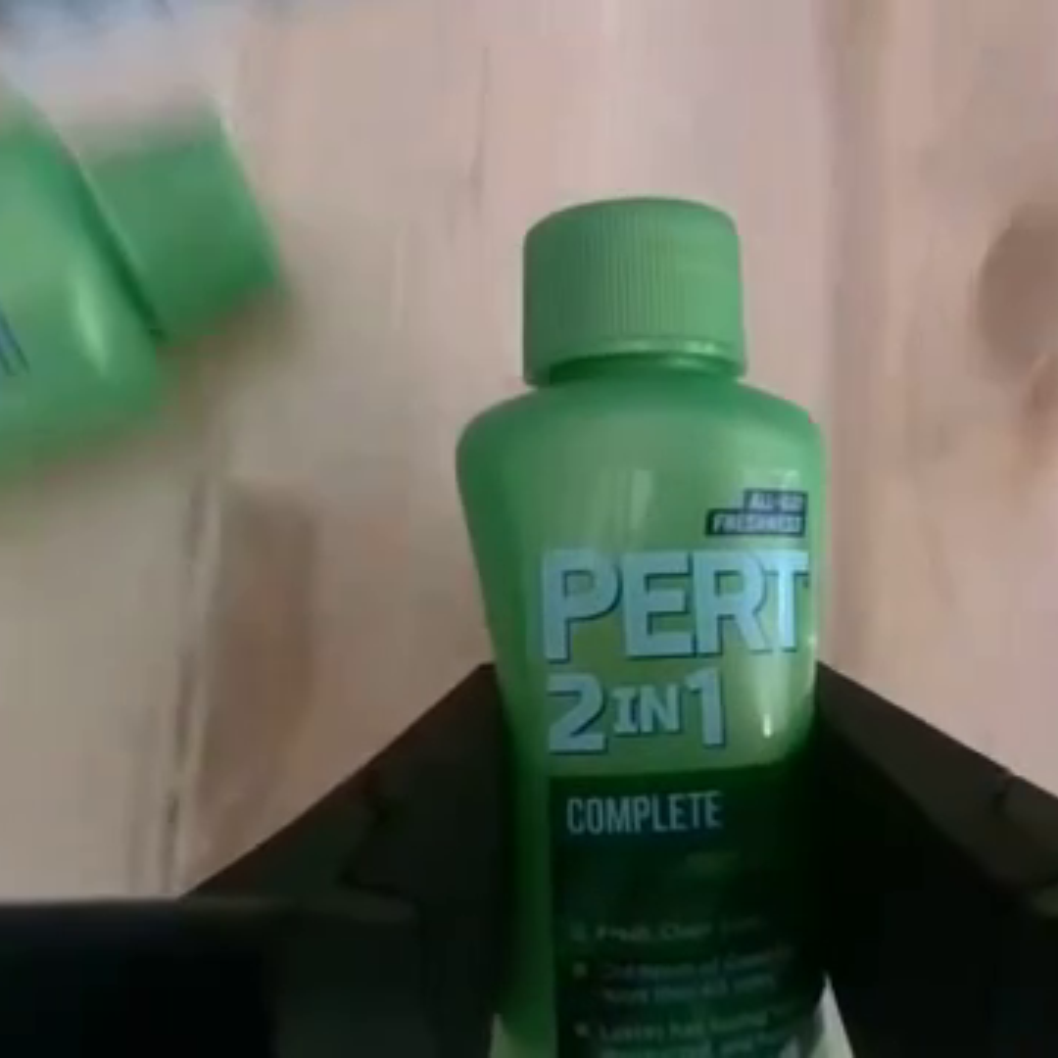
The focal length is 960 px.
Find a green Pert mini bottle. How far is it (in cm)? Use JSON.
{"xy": [645, 468], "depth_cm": 8.2}
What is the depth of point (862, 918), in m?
0.080
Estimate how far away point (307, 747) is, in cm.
13.2
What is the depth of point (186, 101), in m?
0.142
